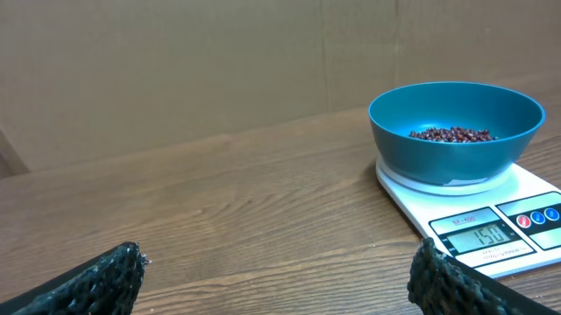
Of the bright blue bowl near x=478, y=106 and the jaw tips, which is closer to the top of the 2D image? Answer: The bright blue bowl near x=478, y=106 is nearer the top of the 2D image than the jaw tips.
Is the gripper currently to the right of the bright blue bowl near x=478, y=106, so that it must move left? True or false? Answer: false
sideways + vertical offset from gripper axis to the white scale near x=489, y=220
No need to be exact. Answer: Move the gripper 20 centimetres to the right and 10 centimetres down.
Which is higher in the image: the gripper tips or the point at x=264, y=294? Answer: In the image, the gripper tips appear higher than the point at x=264, y=294.
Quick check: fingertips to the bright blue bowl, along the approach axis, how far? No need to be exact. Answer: Close to 28 centimetres.
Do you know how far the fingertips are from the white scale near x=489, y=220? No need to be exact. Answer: Around 27 centimetres to the white scale.
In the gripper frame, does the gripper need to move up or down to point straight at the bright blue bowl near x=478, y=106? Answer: It's down in the gripper's frame.
